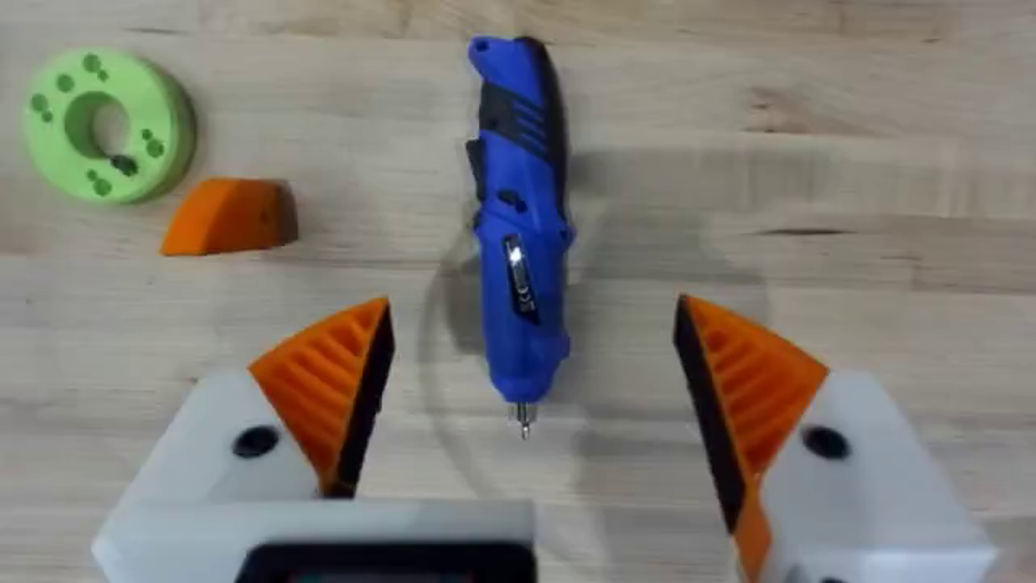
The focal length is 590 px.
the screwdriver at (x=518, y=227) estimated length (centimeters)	19.8
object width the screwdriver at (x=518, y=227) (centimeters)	5.4
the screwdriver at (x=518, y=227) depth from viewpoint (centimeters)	31.8
